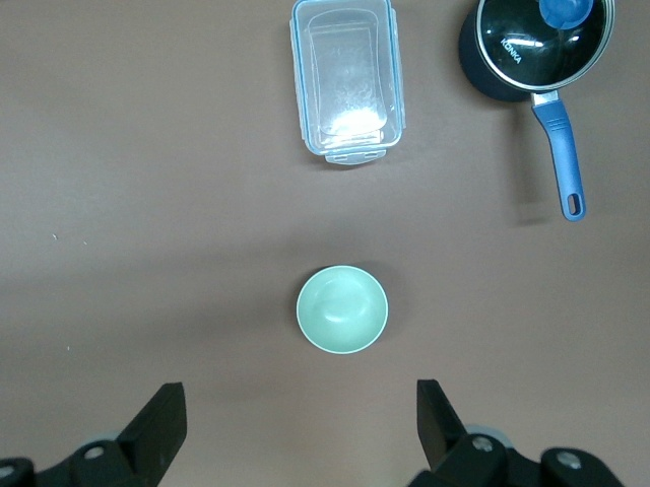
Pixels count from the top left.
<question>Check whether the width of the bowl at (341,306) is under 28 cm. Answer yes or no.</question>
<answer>yes</answer>
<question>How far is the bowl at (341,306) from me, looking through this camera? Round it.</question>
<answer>Roughly 24 in.</answer>
